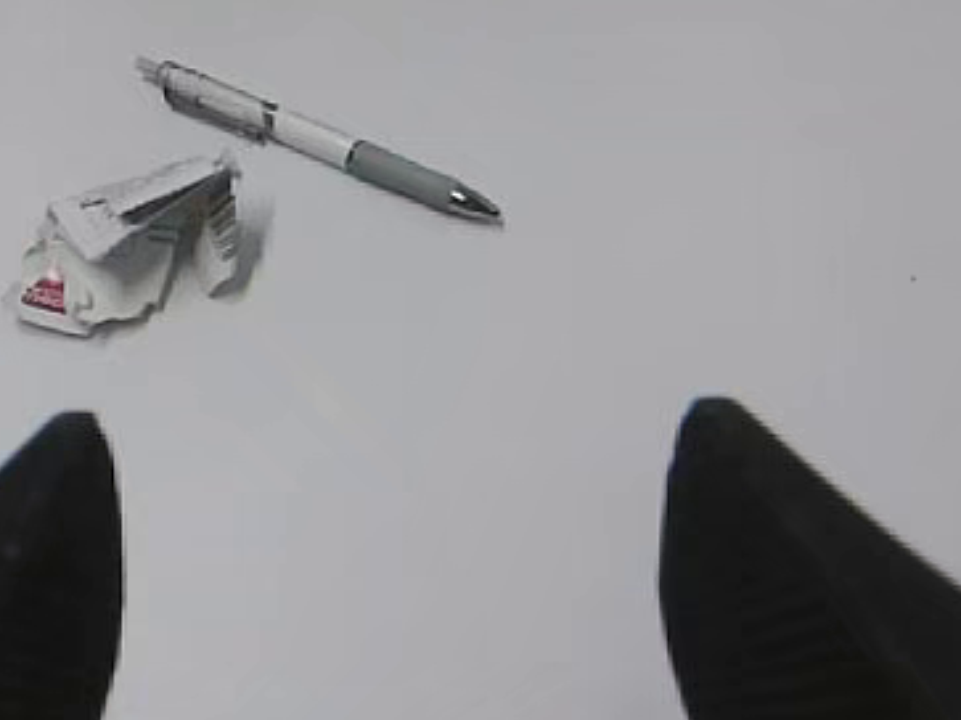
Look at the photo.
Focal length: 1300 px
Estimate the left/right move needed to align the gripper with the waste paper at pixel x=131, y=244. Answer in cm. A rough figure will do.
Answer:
Best guess: 8 centimeters to the left.
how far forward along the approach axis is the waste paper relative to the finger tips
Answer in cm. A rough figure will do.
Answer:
The waste paper is 27 centimeters ahead.
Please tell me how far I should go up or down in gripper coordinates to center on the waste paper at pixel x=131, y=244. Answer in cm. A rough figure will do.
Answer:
It's 10 centimeters down.
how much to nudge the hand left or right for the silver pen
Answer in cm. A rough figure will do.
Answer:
Close to 2 centimeters to the left.
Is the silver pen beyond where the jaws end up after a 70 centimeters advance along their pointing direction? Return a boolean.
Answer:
False
